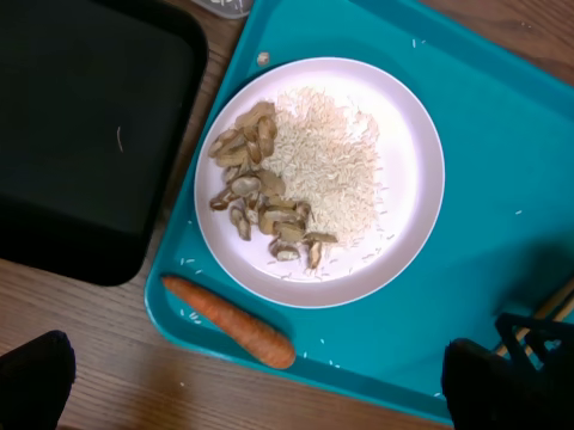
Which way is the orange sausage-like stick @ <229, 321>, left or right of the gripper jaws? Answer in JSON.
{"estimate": "left"}
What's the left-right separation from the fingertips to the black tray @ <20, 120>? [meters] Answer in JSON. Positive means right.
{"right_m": -0.165}
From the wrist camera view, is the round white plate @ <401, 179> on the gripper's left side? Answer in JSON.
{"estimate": false}
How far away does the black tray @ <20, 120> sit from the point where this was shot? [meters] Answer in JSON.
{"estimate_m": 0.267}
